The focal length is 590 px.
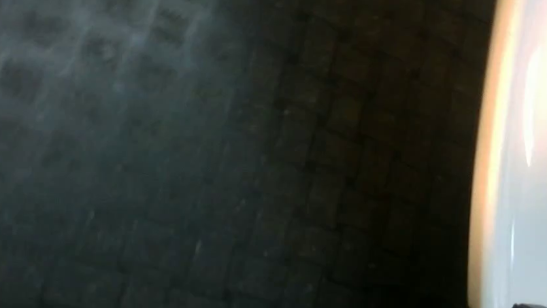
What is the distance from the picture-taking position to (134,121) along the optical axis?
0.11 meters

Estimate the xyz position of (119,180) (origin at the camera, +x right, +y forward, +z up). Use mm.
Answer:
(-27, 105, -5)

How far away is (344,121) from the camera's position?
0.13 m

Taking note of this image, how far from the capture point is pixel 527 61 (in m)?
0.14

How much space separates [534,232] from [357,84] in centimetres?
5.3

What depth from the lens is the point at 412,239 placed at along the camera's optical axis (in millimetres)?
133

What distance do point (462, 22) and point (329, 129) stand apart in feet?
0.16

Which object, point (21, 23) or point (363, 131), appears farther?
point (363, 131)

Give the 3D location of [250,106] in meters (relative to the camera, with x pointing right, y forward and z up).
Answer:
(-0.005, 0.119, 0.009)

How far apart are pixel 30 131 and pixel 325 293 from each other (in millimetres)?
65

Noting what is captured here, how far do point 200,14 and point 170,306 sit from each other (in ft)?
0.18

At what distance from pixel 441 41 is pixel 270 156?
5.5cm

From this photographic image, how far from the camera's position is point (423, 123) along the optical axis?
0.14 metres

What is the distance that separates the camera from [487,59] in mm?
150

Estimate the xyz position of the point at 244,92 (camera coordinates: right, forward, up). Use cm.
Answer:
(-0.6, 11.8, 1.2)

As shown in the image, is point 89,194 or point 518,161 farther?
point 518,161

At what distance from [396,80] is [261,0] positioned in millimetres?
36

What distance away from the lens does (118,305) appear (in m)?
0.10

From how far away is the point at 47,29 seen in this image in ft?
0.34

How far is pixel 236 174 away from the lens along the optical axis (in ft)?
0.38
